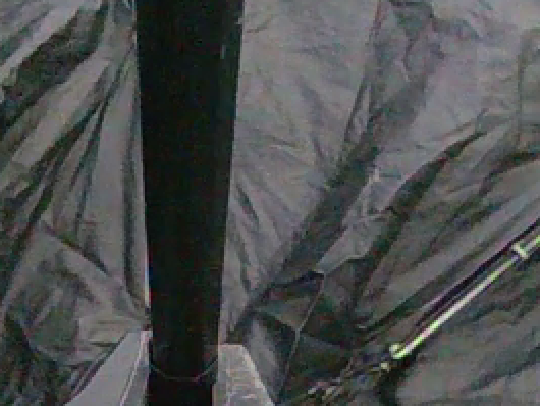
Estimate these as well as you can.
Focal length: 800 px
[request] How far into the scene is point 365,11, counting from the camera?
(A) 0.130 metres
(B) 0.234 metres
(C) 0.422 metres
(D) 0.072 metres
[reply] (C) 0.422 metres
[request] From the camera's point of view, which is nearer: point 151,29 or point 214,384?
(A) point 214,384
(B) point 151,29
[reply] (B) point 151,29
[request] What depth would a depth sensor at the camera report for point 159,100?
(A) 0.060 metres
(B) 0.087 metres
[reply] (B) 0.087 metres
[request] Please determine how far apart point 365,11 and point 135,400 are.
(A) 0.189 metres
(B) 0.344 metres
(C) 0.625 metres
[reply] (B) 0.344 metres
